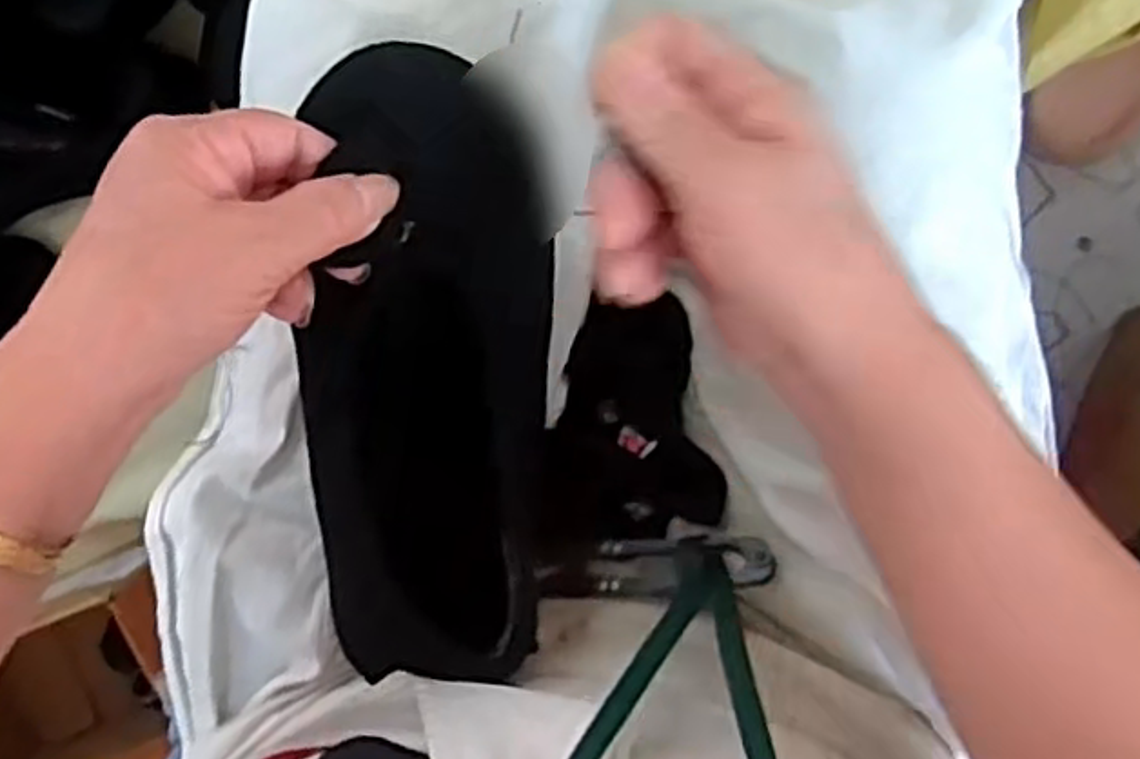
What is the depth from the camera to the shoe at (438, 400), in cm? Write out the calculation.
Edge pixels: (422, 45), (422, 678)
Real span parallel to the image plane ≈ 22.3 cm
Apparent span = 678 - 45 = 633 px
Focal length ≈ 1100 px
Distance = focal length · real span / apparent span = 1100 · 22.3 / 633 = 38.8 cm
